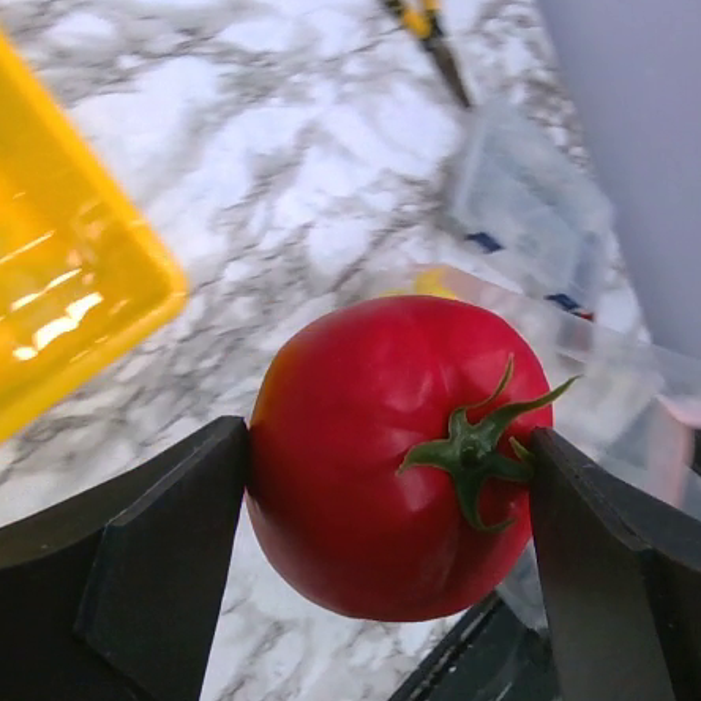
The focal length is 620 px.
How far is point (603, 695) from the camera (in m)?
0.08
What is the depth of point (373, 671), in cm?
47.5
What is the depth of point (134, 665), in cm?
8.6
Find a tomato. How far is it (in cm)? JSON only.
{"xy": [389, 513], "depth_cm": 12.8}
